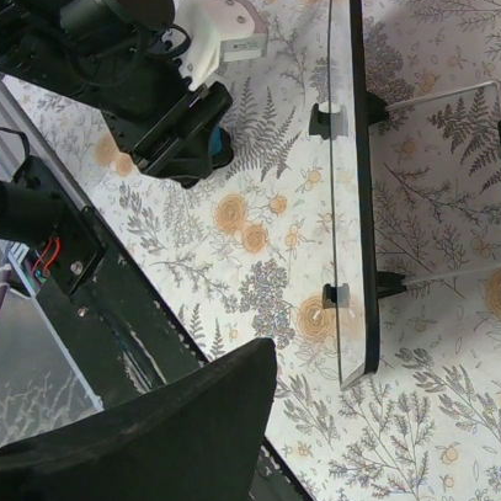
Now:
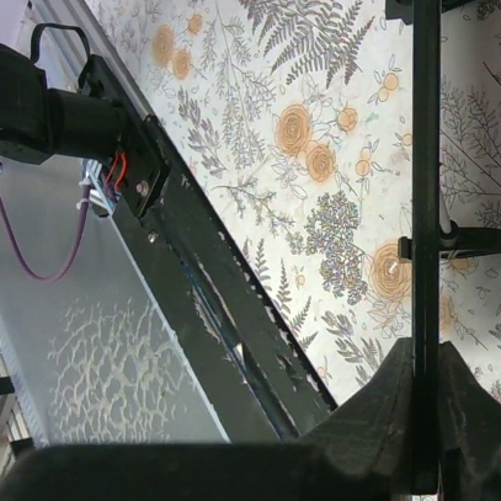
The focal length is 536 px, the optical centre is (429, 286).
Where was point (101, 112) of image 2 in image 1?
[42, 201]
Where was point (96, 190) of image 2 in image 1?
[17, 274]
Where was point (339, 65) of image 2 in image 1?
[271, 165]
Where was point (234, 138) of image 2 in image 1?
[174, 222]
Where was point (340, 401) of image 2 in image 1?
[269, 436]
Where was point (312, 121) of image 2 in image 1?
[247, 206]
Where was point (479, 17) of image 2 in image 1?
[380, 133]
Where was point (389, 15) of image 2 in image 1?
[312, 131]
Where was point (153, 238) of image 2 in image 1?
[83, 312]
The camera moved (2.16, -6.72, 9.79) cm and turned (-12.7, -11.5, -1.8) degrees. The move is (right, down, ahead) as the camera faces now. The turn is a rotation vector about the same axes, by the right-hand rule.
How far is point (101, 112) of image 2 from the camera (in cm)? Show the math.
In image 1: (42, 201)
Lens distortion: too large to triangulate
Estimated depth ≈ 52.0 cm
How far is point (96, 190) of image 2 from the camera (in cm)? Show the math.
In image 1: (17, 274)
Lens distortion: too large to triangulate
Estimated depth ≈ 59.2 cm
